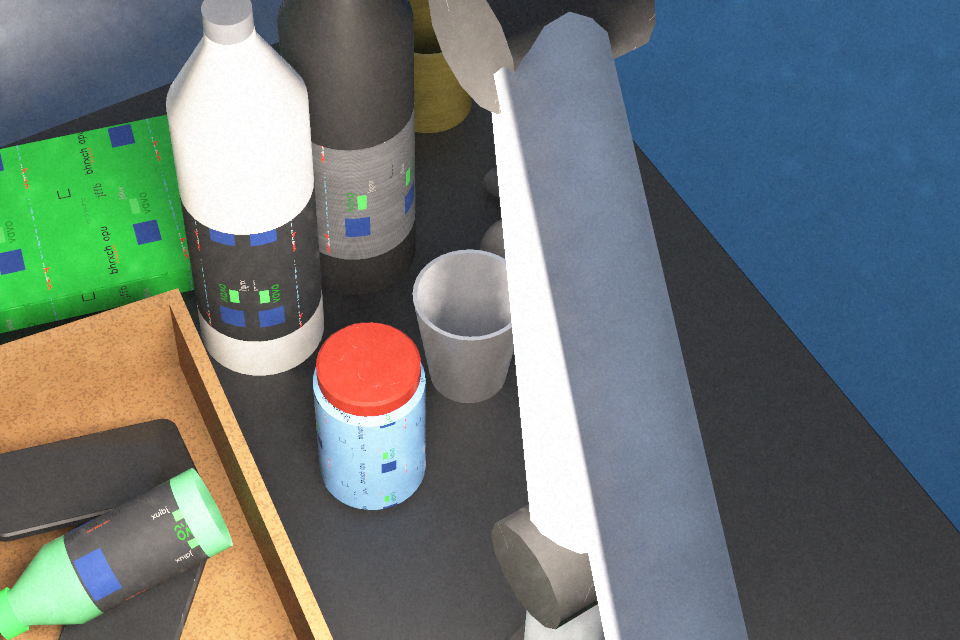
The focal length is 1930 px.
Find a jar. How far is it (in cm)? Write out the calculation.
Position in the image: (370, 415)
Edges: (316, 416), (424, 415)
Apparent size = √((424 - 316)² + (416 - 415)²) = 108 px
True size ≈ 6.9 cm
Depth = focal length · true size / apparent size = 1930 · 6.9 / 108 = 123.3 cm
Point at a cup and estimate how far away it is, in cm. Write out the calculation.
Position in the image: (467, 310)
Edges: (456, 251), (471, 402)
Apparent size = √((471 - 456)² + (402 - 251)²) = 152 px
True size ≈ 10.7 cm
Depth = focal length · true size / apparent size = 1930 · 10.7 / 152 = 135.9 cm
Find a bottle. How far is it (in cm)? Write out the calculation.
Position in the image: (247, 195)
Edges: (179, 191), (313, 182)
Apparent size = √((313 - 179)² + (191 - 182)²) = 134 px
True size ≈ 8.5 cm
Depth = focal length · true size / apparent size = 1930 · 8.5 / 134 = 122.4 cm
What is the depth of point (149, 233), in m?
1.40
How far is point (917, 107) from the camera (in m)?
2.51
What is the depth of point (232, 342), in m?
1.33
